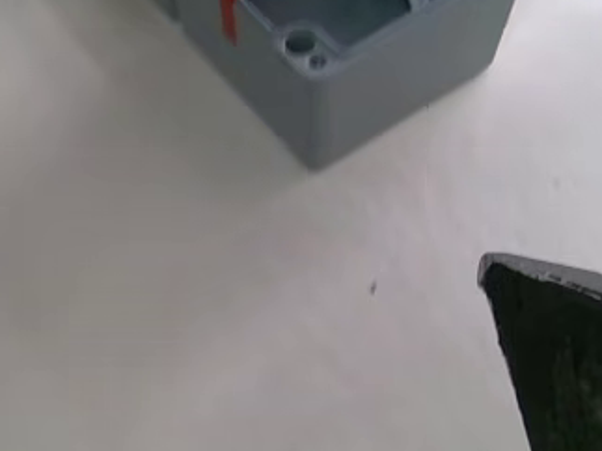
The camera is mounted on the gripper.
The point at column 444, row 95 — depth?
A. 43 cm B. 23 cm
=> B.
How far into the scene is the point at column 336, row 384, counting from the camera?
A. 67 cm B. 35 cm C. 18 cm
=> C.
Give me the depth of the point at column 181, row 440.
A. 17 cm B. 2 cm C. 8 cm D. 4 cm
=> A.
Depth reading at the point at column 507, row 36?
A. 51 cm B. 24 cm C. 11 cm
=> B.
